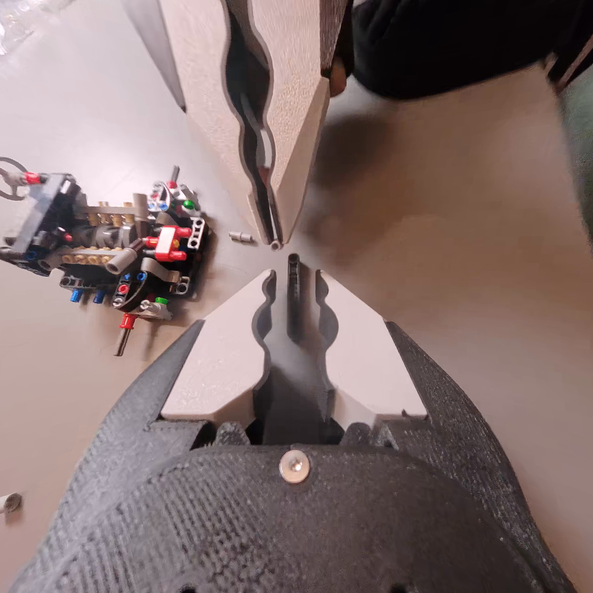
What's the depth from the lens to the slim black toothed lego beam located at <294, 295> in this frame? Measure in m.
I'd estimate 0.154 m.

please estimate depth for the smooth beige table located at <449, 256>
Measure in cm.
The camera is 16.5 cm from the smooth beige table located at <449, 256>.

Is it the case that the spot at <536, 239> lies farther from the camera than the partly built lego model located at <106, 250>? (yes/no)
yes

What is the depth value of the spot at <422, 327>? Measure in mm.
Depth: 150 mm.

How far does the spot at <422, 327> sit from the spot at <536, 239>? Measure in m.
~0.102 m

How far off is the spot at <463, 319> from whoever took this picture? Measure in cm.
15.1 cm, roughly.

